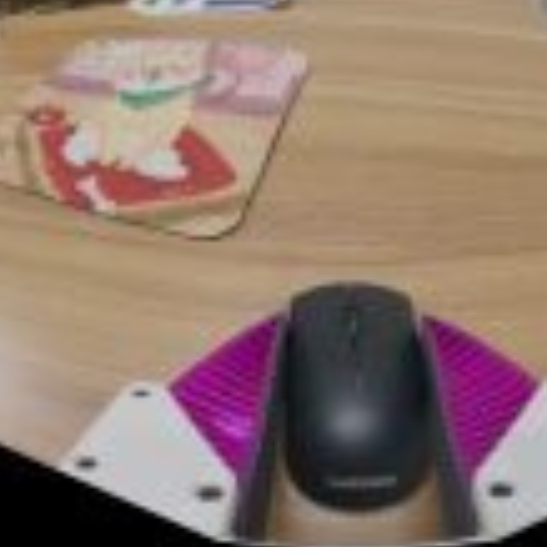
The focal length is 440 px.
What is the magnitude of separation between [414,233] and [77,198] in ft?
0.706

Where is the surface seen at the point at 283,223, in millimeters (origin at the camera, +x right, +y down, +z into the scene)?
(6, -29, 252)

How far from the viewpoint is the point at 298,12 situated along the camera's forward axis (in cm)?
40.1

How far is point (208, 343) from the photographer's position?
0.215 metres

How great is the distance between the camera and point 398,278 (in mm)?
225

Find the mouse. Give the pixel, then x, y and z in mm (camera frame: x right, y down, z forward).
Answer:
(348, 403), at (24, 47, 150)

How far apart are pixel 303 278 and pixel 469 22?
0.354 metres

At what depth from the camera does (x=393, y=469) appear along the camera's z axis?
0.144 m

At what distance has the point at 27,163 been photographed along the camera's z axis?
0.972 ft

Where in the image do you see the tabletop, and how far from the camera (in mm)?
(499, 178), 255 mm

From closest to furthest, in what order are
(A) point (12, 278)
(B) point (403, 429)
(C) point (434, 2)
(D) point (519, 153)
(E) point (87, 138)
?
(B) point (403, 429) → (A) point (12, 278) → (D) point (519, 153) → (E) point (87, 138) → (C) point (434, 2)

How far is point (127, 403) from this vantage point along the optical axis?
11.0 centimetres

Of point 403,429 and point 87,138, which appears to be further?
point 87,138

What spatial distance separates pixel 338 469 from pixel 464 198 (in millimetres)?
183

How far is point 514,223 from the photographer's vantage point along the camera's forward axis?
0.770 ft

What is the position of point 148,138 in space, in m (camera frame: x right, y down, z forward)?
(-0.093, -0.092, 0.299)

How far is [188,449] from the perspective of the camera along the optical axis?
0.094 meters

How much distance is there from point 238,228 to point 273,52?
7.50 inches

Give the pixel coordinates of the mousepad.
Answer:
(148, 122)

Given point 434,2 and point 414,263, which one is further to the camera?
point 434,2
